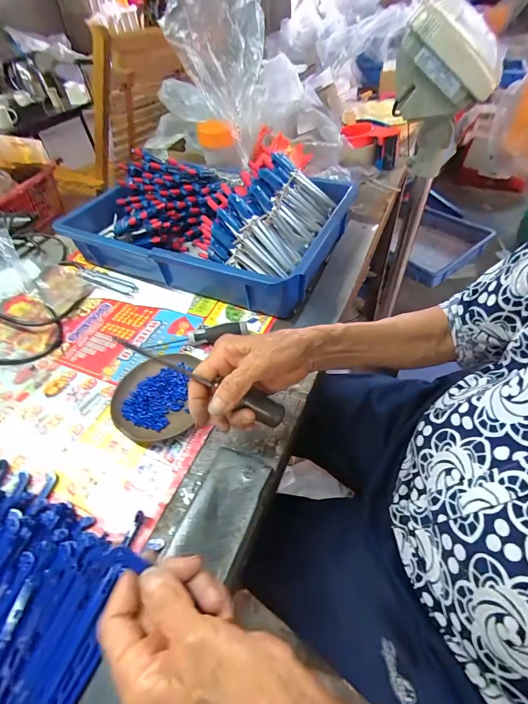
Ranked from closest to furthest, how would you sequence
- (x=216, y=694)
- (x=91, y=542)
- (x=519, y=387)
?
(x=216, y=694), (x=519, y=387), (x=91, y=542)

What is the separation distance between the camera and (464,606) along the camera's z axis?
9.49 inches

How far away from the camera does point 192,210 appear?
22.33 inches

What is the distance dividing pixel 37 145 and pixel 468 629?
49.98 inches

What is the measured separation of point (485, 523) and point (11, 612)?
0.357 m

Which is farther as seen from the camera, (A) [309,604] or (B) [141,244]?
(B) [141,244]

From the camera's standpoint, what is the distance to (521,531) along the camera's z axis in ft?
0.669

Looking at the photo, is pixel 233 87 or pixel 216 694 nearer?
pixel 216 694

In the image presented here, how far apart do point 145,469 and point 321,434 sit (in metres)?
0.231

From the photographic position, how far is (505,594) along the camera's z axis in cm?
21.1

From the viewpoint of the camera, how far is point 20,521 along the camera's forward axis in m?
0.299

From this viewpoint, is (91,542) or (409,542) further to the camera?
(409,542)

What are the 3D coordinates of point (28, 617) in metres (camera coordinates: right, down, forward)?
(-0.180, 0.203, 0.252)

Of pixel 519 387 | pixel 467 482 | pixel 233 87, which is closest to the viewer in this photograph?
pixel 519 387

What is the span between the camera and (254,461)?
0.323m

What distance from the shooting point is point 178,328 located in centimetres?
47.2

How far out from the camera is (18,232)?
653mm

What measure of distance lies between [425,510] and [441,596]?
6.3 cm

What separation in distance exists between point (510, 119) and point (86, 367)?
1853 millimetres

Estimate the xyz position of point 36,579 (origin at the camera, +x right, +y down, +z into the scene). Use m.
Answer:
(-0.184, 0.184, 0.267)

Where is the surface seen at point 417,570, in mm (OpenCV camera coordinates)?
(143, 203, 308)

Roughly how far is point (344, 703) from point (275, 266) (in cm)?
41.5

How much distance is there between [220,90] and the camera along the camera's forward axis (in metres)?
0.618
